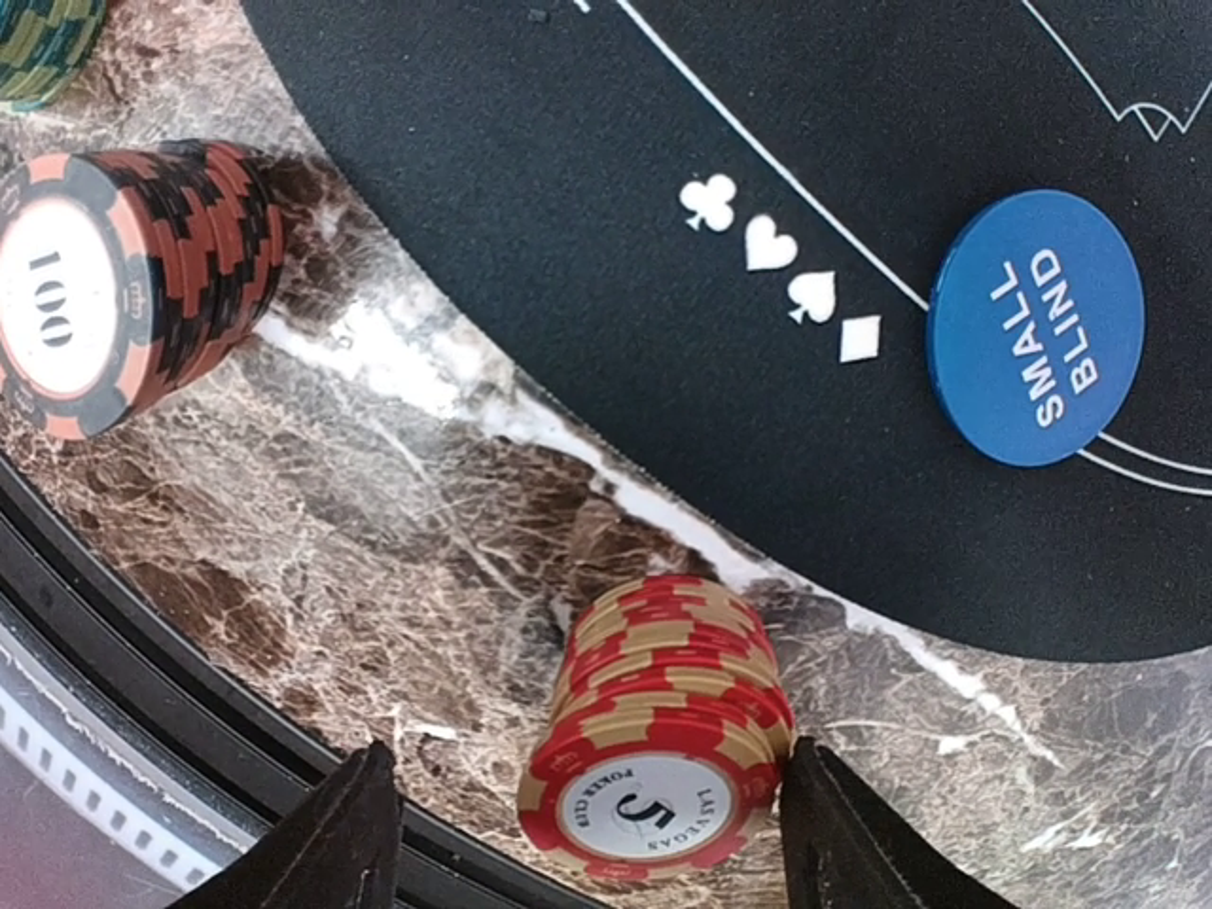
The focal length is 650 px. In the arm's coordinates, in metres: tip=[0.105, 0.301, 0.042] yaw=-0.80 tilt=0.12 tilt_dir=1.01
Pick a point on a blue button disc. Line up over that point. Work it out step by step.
Blue button disc: pixel (1036, 303)
Where the gripper would land: (591, 785)
Offset right in the picture ≈ 0.075 m
Offset up in the picture ≈ 0.074 m
Picture right, in the arm's axes = (cos(yaw), sin(yaw)) = (cos(-0.80), sin(-0.80)) = (0.697, -0.717)
Picture up, in the arm's axes = (-sin(yaw), cos(yaw)) = (0.717, 0.697)
Move = offset right × picture right + offset up × picture up = 0.075 × (0.697, -0.717) + 0.074 × (0.717, 0.697) = (0.105, -0.002) m
Target = tip + move = (0.105, 0.301) + (0.105, -0.002) = (0.210, 0.299) m
Length of the move = √(0.105² + (-0.002)²) = 0.105 m
Lined up to begin with (within 0.02 m)? 0.105 ≥ 0.02, so no
